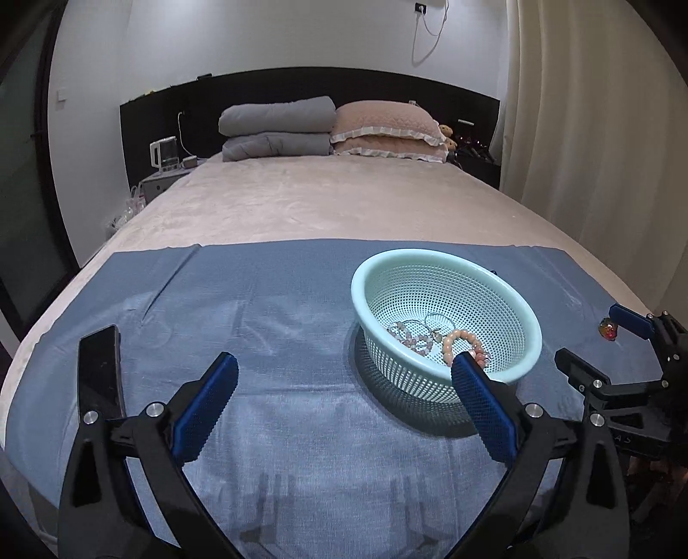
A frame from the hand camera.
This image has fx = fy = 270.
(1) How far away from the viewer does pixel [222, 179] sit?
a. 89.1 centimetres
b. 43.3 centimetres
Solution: a
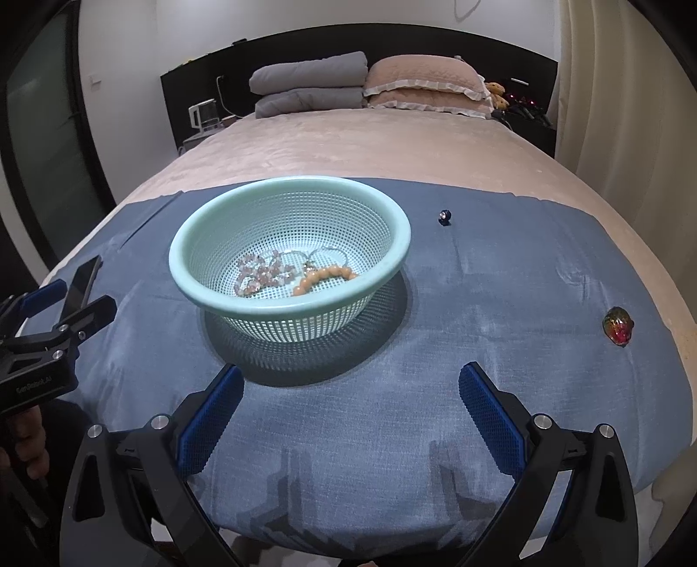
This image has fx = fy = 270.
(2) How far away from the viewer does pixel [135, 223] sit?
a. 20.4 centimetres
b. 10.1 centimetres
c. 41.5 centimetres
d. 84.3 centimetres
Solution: c
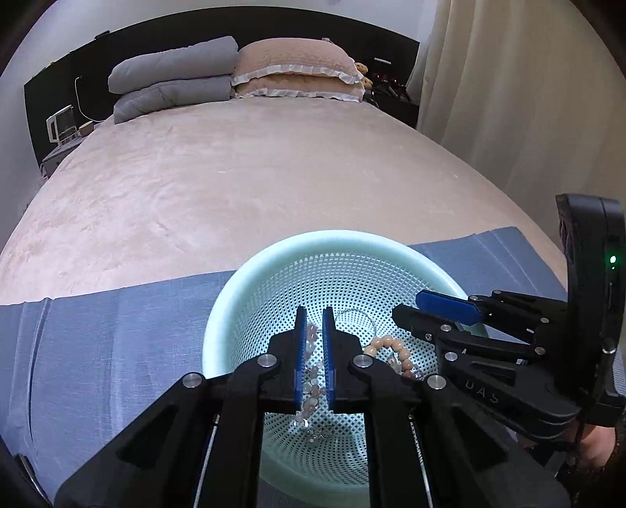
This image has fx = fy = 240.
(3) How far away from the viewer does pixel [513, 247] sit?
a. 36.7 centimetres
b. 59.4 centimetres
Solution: a
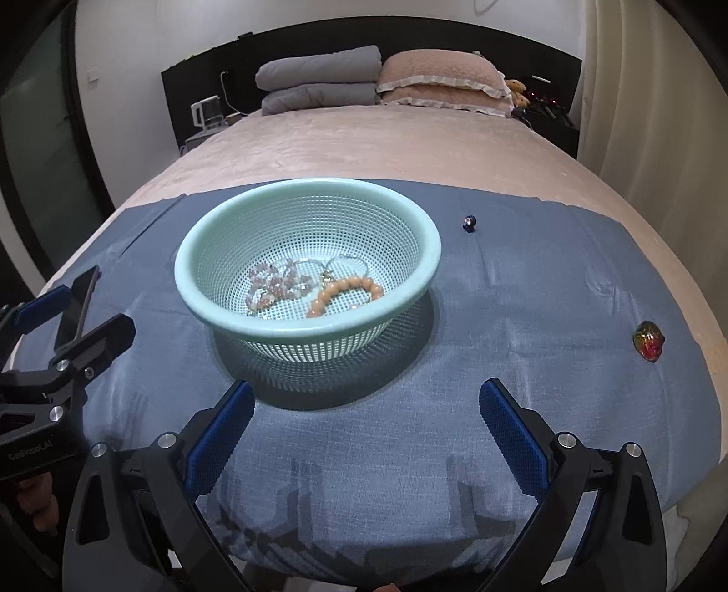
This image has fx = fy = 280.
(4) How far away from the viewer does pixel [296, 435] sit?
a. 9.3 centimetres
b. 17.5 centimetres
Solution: b
